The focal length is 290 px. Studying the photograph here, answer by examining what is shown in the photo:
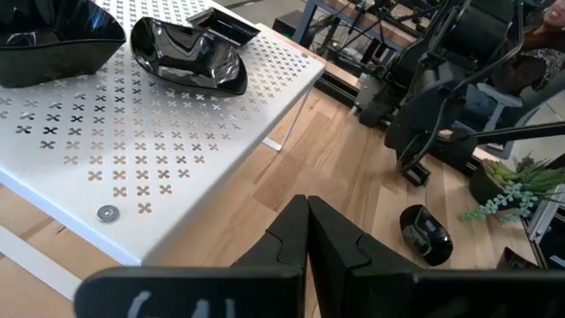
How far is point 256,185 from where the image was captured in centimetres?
39.4

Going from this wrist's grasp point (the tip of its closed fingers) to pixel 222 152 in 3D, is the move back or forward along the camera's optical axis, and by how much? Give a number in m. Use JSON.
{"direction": "forward", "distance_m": 0.085}

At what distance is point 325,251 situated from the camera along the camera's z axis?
77mm

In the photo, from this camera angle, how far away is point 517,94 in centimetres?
151.1

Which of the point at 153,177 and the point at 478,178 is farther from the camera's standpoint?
the point at 478,178

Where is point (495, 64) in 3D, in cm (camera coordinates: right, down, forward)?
(24.5, -11.2, 32.8)

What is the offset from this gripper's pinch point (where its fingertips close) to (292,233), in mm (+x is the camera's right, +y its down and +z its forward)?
(-8, -1, -37)

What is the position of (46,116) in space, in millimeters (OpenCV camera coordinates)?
(-137, -26, 163)

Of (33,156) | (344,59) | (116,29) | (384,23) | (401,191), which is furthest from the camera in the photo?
(344,59)

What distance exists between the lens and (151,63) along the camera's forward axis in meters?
0.20

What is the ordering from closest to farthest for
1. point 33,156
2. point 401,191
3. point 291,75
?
point 33,156
point 291,75
point 401,191

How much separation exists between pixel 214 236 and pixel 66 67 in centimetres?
20.9

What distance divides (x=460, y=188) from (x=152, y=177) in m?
0.62

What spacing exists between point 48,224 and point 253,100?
22.5cm

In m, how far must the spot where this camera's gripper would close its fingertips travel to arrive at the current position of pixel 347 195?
0.35

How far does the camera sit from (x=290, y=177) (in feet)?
1.41

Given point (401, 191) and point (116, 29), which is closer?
point (116, 29)

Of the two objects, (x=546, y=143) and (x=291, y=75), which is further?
(x=546, y=143)

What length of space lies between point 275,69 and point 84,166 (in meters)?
0.21

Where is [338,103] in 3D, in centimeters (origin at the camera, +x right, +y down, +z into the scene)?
(12.3, -13.2, 65.3)

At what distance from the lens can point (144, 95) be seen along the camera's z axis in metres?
0.20

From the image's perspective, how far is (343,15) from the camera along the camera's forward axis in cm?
150.1

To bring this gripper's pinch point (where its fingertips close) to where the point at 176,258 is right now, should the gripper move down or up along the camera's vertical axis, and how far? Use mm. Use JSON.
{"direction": "down", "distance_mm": 79}

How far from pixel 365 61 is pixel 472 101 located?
1.38 m

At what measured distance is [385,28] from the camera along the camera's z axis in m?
1.49

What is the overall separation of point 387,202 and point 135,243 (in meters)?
0.42

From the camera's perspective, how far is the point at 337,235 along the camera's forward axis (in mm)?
73
